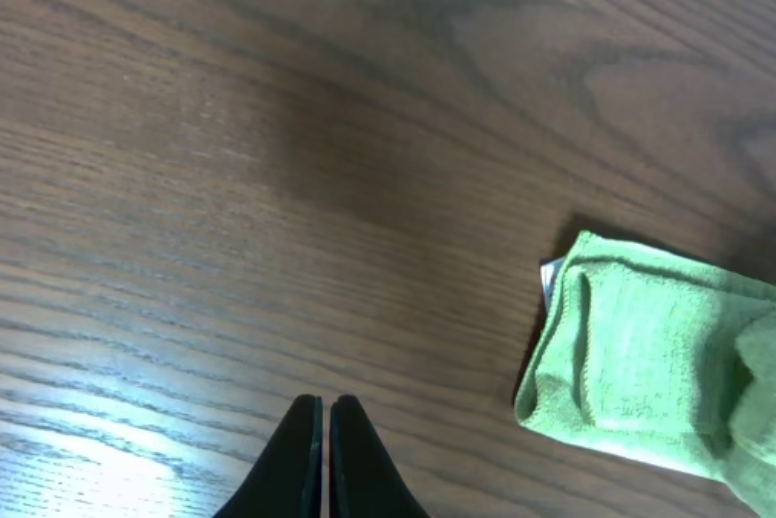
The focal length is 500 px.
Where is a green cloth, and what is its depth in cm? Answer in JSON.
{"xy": [665, 385], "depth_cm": 27.6}
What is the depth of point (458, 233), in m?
0.26
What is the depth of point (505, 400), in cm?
26.4
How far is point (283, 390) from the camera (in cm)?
24.2
